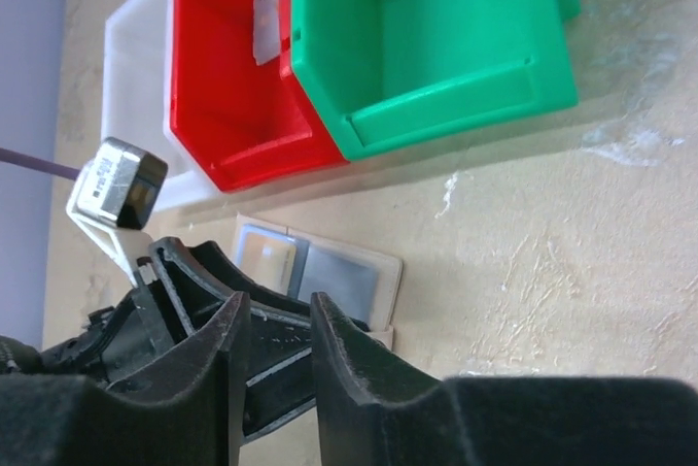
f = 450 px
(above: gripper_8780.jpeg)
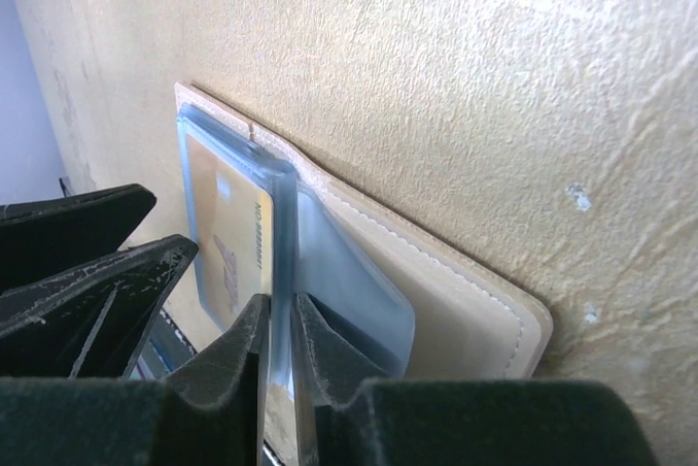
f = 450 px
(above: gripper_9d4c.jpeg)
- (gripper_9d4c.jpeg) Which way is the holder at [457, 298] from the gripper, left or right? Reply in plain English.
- It's right for the holder at [457, 298].
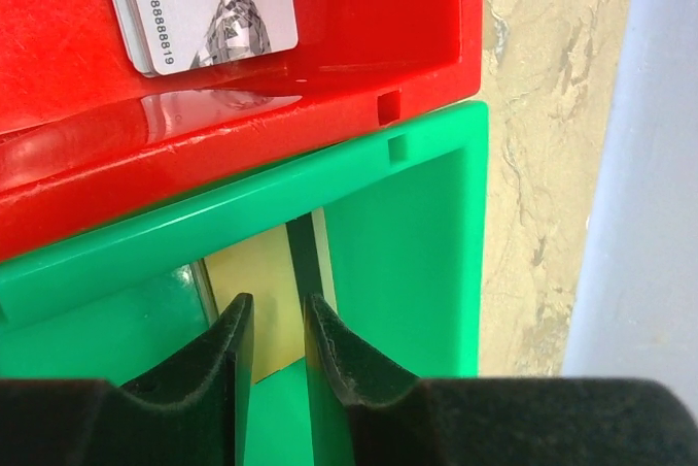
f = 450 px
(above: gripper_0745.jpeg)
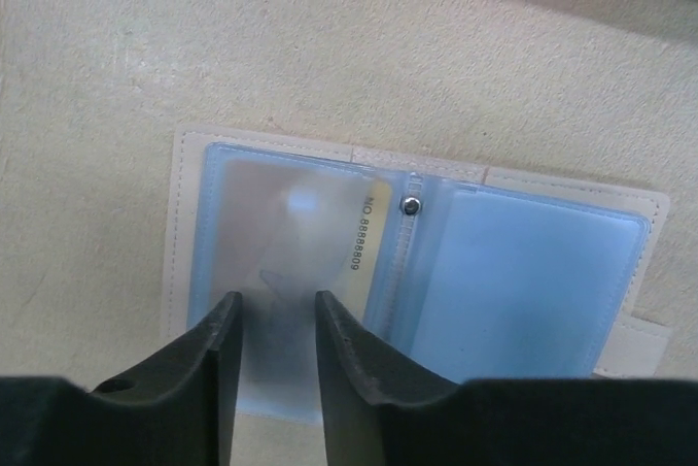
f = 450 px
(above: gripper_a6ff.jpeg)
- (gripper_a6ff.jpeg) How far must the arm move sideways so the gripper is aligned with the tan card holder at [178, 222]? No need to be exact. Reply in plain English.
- Maybe 4 cm left.
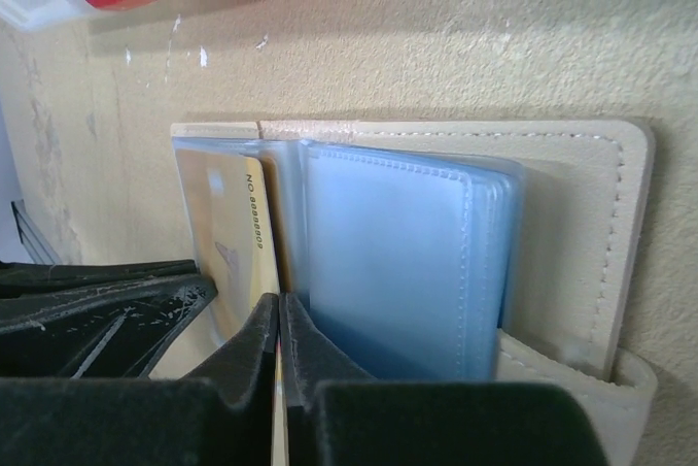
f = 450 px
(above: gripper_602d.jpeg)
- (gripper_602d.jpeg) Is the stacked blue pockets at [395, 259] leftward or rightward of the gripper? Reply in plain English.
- Right, I think.
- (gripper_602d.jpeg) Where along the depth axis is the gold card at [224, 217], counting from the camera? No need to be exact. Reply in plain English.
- 16 cm from the camera.
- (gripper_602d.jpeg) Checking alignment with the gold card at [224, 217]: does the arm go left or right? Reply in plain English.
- For the gold card at [224, 217], it's left.
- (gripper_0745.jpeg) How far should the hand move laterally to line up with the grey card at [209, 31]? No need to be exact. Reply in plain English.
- It comes to 2 cm left.
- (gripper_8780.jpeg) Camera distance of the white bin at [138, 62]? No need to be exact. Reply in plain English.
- Its depth is about 42 cm.
